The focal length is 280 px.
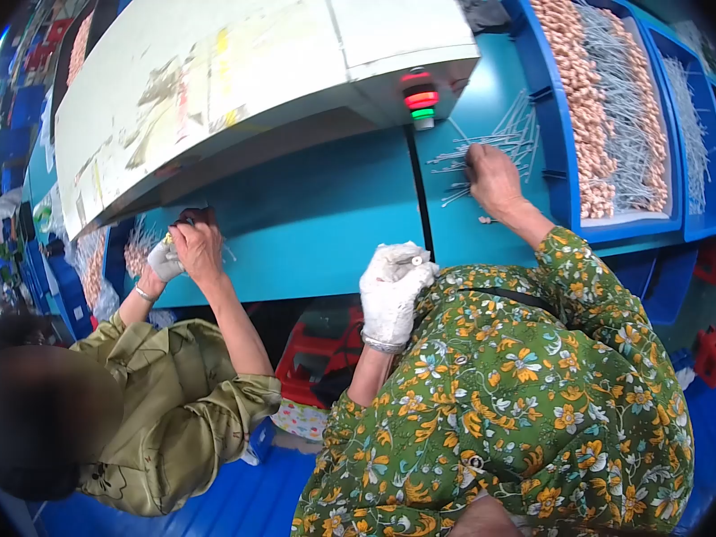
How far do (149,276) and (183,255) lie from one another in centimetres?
14.5

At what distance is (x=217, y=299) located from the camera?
1.376 ft

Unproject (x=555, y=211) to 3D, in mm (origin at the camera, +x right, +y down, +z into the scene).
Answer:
(342, -100, 382)

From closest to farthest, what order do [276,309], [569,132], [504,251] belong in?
[569,132] → [504,251] → [276,309]

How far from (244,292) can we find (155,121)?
43.3 centimetres

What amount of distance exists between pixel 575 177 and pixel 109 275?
106.7 centimetres

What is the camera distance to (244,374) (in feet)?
1.406

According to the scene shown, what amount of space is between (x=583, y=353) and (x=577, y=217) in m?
0.208

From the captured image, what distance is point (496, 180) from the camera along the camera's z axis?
1.058 feet

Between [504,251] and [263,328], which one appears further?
[263,328]

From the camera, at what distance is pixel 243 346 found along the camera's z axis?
1.411 feet

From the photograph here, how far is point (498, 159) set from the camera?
1.061 ft

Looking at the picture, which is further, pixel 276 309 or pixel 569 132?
pixel 276 309

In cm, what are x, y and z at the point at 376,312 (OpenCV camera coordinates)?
(2.0, 4.8, 30.0)

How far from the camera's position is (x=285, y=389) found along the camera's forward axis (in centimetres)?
106.4

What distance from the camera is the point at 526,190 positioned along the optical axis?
0.386 meters

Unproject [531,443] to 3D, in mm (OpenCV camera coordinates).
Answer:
(121, 120, 134)

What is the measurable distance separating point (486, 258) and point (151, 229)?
782mm

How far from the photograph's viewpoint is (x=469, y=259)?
452mm

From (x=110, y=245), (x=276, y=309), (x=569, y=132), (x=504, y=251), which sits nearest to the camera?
(x=569, y=132)

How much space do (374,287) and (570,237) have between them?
0.262m

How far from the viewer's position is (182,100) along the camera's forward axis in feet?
0.566
